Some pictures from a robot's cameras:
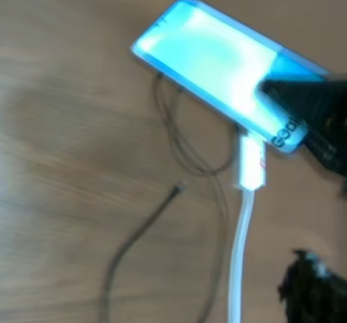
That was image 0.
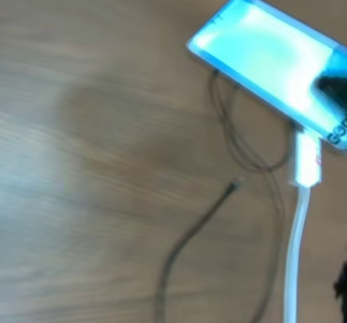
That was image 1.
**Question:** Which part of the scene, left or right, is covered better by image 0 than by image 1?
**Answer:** Right.

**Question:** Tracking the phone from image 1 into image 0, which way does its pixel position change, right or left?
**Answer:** Left.

